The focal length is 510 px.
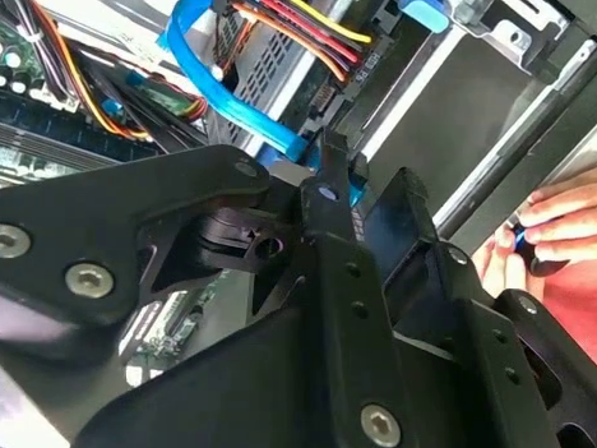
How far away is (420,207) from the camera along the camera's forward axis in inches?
5.74

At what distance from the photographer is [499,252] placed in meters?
0.459

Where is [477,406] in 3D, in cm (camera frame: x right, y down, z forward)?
(2.9, 2.9, 8.0)

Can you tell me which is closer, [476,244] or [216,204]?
[216,204]

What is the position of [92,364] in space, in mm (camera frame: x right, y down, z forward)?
(-29, 20, 73)

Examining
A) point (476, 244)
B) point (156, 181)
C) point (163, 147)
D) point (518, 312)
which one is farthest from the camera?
point (163, 147)

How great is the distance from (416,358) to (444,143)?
0.515 ft

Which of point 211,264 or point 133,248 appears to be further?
point 211,264

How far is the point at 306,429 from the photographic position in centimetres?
7.0

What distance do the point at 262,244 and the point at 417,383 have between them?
49 millimetres

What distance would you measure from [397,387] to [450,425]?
0.59 inches

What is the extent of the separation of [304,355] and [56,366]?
0.035 metres

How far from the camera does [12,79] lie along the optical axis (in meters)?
0.278

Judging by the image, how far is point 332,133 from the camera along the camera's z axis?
0.155 metres

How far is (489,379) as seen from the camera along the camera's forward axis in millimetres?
81

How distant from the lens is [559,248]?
43.1cm

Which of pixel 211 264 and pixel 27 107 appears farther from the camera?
pixel 27 107

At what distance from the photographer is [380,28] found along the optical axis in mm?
164

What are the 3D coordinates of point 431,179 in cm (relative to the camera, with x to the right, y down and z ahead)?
(6.0, -2.0, 22.3)

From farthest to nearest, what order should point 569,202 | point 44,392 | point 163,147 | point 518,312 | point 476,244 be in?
point 569,202 > point 163,147 > point 476,244 > point 518,312 > point 44,392

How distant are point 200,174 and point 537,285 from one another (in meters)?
0.478

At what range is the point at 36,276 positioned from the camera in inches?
2.73
